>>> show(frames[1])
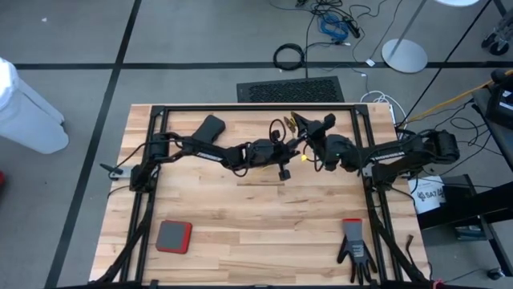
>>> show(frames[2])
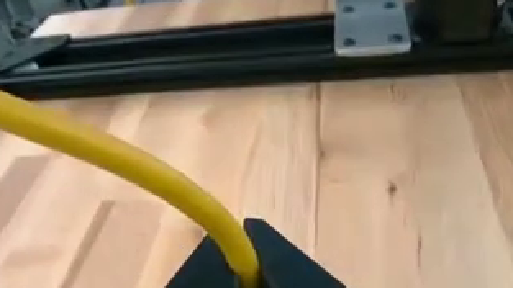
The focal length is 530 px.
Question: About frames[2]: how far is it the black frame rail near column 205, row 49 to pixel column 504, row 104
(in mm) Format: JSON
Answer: {"estimate_mm": 219}

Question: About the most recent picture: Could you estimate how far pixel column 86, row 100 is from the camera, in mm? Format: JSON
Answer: {"estimate_mm": 421}

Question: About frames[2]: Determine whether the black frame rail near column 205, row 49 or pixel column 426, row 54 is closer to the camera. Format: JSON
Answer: {"estimate": "pixel column 426, row 54"}

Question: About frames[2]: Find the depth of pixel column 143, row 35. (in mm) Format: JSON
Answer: {"estimate_mm": 461}

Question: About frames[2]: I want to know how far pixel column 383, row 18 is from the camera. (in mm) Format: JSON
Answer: {"estimate_mm": 406}

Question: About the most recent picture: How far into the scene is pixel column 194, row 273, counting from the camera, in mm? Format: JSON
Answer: {"estimate_mm": 77}

